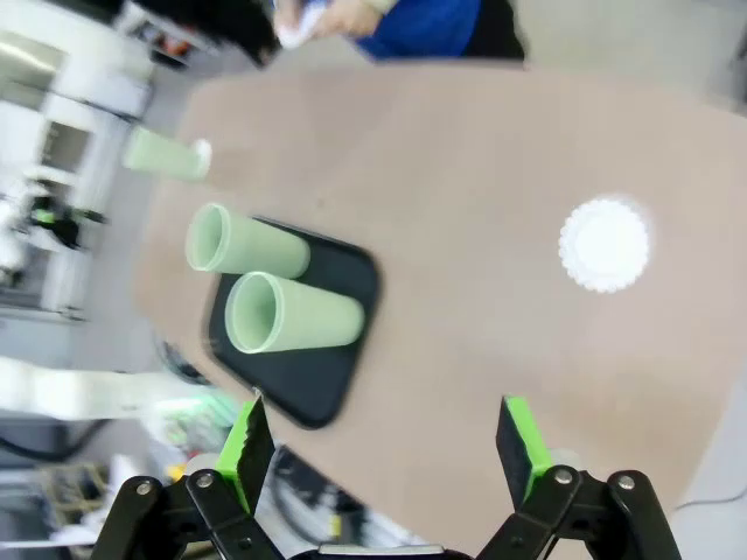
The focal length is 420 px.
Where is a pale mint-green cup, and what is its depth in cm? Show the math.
Location: (330, 314)
Edges: (294, 281), (294, 349)
Span in the image = 349 − 281 = 68 px
Physical span ≈ 7.3 cm
Depth = focal length × physical span / span in the image = 420 × 7.3 / 68 = 45.1 cm
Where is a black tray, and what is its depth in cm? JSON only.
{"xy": [305, 382], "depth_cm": 59.0}
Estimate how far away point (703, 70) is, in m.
0.98
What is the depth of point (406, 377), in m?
0.51
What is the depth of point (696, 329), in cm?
33.4
